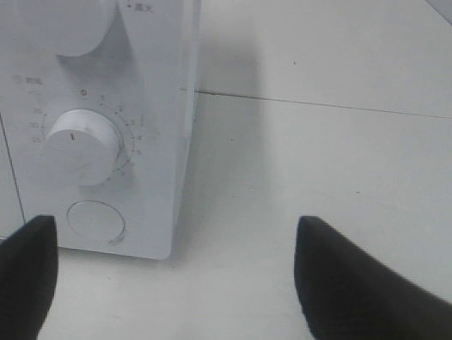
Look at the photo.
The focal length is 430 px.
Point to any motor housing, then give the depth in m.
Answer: I'd need a view that shows the motor housing, and this one doesn't.
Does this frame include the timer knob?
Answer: Yes
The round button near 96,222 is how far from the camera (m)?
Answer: ~0.261 m
